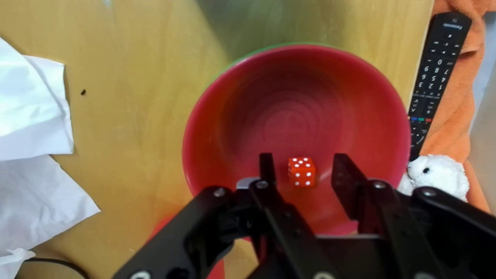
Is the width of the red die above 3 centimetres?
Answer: no
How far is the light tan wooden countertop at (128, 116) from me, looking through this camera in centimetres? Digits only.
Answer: 19.4
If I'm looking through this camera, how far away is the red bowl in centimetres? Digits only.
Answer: 18.2
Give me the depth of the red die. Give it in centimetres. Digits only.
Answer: 18.7
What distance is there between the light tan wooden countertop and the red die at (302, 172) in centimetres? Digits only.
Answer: 12.3
